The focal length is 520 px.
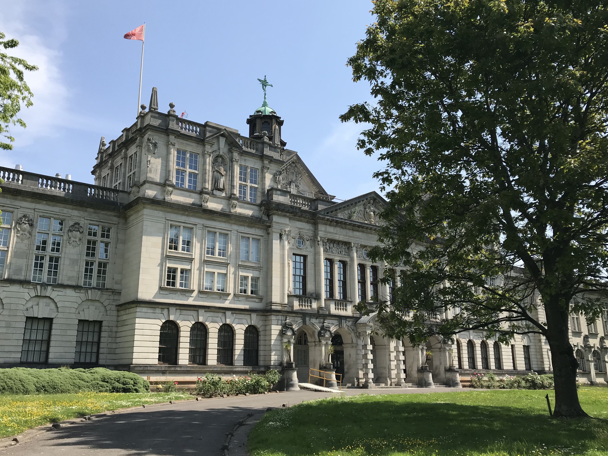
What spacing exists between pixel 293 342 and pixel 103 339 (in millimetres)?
13161

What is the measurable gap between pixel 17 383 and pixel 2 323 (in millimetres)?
8497

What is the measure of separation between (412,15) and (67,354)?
27.7 metres

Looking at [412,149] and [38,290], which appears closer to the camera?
[412,149]

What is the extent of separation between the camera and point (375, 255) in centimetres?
1845

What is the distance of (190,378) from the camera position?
33.1 m

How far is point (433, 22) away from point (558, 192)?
6530 mm

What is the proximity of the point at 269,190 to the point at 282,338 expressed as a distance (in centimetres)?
1113

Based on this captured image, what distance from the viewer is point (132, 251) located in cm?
3458

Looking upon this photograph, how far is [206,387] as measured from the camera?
29473 mm

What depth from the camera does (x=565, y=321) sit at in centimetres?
1792

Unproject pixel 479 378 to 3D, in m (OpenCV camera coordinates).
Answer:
(14.72, 12.65, 44.53)

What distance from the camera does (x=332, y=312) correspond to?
40.5 m

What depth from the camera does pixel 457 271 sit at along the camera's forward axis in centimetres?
1934

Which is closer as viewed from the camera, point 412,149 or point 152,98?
point 412,149

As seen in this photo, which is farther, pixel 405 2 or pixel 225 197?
pixel 225 197

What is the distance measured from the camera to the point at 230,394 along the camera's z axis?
3062cm

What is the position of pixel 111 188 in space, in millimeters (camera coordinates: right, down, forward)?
(-13328, -2717, 35656)

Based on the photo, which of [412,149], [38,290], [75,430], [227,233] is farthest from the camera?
[227,233]

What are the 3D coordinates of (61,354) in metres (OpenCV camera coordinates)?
(-14.97, 7.80, 31.83)

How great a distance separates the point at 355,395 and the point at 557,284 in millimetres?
15565

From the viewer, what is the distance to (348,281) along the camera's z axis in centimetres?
4229

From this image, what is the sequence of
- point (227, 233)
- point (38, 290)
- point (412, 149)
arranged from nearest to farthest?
1. point (412, 149)
2. point (38, 290)
3. point (227, 233)
